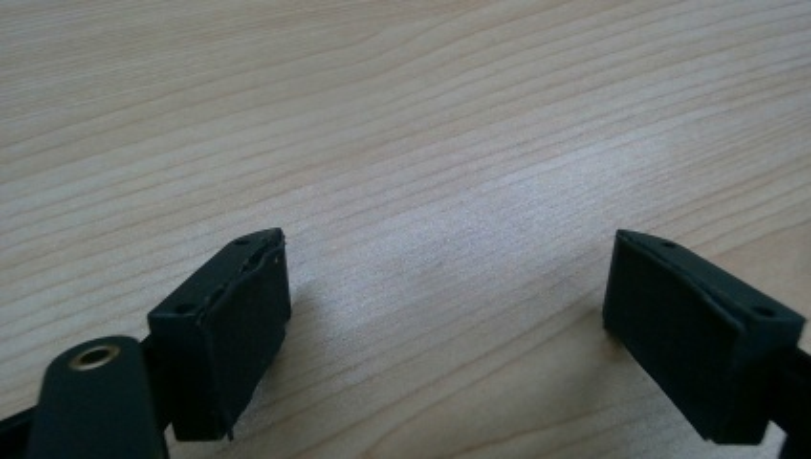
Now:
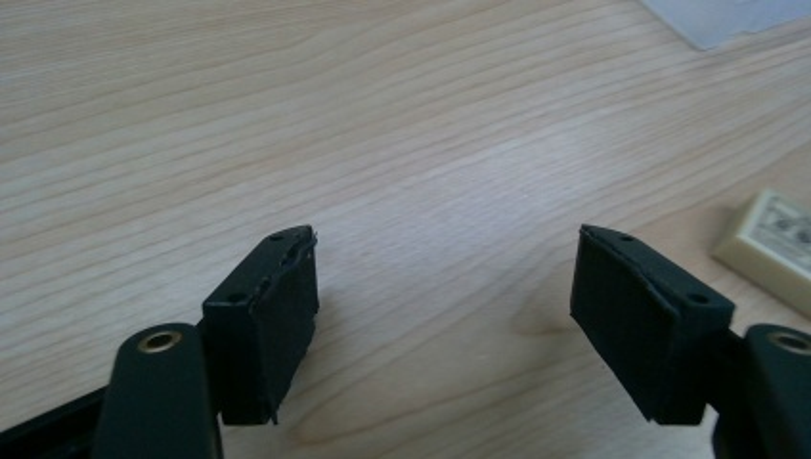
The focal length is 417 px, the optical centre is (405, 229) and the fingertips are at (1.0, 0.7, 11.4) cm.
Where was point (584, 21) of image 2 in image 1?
[669, 16]
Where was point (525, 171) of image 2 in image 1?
[609, 178]
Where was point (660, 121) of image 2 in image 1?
[761, 126]
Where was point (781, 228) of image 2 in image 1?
out of view
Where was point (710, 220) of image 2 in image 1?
out of view
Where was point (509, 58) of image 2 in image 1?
[587, 56]
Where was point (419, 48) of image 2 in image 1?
[490, 46]
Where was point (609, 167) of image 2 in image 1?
[704, 176]
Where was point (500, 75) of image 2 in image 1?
[577, 75]
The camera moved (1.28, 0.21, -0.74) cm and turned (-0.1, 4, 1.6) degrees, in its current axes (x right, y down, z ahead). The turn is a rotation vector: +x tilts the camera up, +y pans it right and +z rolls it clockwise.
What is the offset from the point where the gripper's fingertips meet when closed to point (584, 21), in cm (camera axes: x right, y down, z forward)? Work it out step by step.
Same point in image 1: (669, 16)
Lens distortion: small
Without the rotation = (669, 16) rotated by (0.1, -4, -1.6) degrees = (624, 17)
Shift in x = 624 - 584 = 40 px
Pixels from centre = 624 - 405 = 219 px
Depth = (focal length * move right - pixels from centre * move ahead) / shift = (417 * 1.28 - 219 * (-0.74)) / 40 = (533.76 - (-162.06)) / 40 = 695.82 / 40 = 17.4 cm
Right of the camera = (x - centre x) * depth / focal length = (584 - 405) * 17.4 / 417 = 7.5 cm
Down from the camera = (y - centre y) * depth / focal length = (21 - 229) * 17.4 / 417 = -8.7 cm
Offset = (right, down, depth) - fingertips = (7.5, -8.7, 17.4) - (1.0, 0.7, 11.4) = (6.5, -9.4, 6.0) cm
Would closing now pinch that exact spot? no
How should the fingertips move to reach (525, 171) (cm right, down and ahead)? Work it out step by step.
Same point in image 1: (609, 178)
Lens distortion: small
Without the rotation = (609, 178) rotated by (0.1, -4, -1.6) degrees = (573, 174)
Shift in x = 573 - 525 = 48 px
Pixels from centre = 573 - 405 = 168 px
Depth = (focal length * move right - pixels from centre * move ahead) / shift = (417 * 1.28 - 168 * (-0.74)) / 48 = (533.76 - (-124.32)) / 48 = 658.08 / 48 = 13.7 cm
Right of the camera = (x - centre x) * depth / focal length = (525 - 405) * 13.7 / 417 = 3.9 cm
Down from the camera = (y - centre y) * depth / focal length = (171 - 229) * 13.7 / 417 = -1.9 cm
Offset = (right, down, depth) - fingertips = (3.9, -1.9, 13.7) - (1.0, 0.7, 11.4) = (2.9, -2.6, 2.3) cm
Would closing now pinch that exact spot? no
